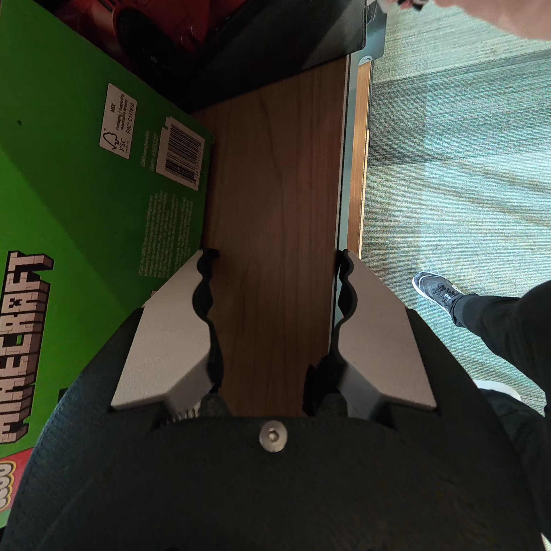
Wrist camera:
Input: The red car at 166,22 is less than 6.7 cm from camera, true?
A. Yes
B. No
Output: B
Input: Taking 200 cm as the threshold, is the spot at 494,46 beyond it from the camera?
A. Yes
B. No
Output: B
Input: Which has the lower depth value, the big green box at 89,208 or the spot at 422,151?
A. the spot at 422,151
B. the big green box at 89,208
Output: B
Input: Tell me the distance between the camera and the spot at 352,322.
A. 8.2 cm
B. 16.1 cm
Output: A
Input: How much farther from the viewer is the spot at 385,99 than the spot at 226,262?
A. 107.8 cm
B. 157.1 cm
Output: A
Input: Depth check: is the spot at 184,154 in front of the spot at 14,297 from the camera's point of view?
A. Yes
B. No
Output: B
